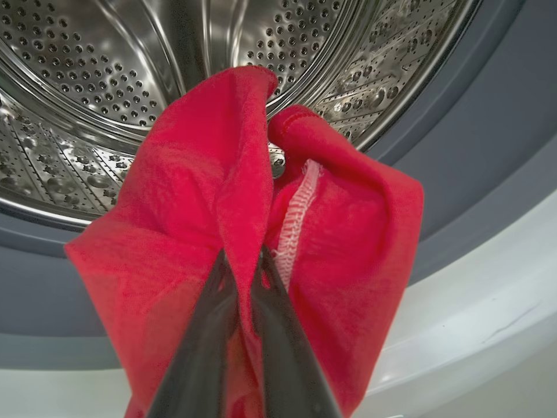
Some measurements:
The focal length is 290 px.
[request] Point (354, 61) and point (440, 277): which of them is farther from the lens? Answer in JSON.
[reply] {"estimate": "point (354, 61)"}
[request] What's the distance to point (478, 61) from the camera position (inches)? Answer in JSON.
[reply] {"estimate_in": 4.5}
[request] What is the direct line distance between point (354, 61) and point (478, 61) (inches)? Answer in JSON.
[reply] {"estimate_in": 10.2}
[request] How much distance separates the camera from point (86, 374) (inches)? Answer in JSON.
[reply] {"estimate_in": 4.6}
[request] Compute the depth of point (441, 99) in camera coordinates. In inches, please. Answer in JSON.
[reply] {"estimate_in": 5.1}
